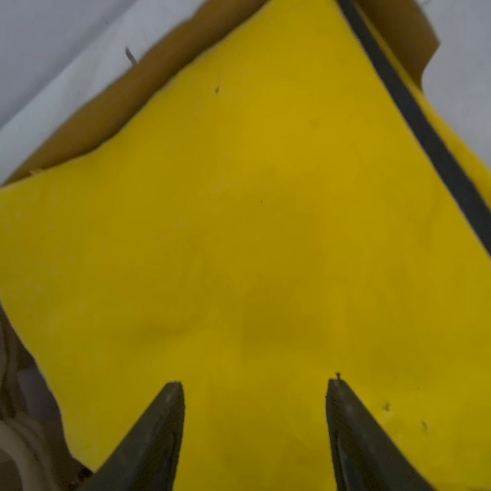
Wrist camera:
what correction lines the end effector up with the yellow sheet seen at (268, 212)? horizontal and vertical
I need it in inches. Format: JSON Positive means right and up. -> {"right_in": 0.4, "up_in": 1.4}
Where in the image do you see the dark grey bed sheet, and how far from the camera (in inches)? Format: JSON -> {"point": null, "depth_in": null}
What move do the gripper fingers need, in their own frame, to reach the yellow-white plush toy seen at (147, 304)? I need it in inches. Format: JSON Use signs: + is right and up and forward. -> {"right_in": null, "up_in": null, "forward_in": null}
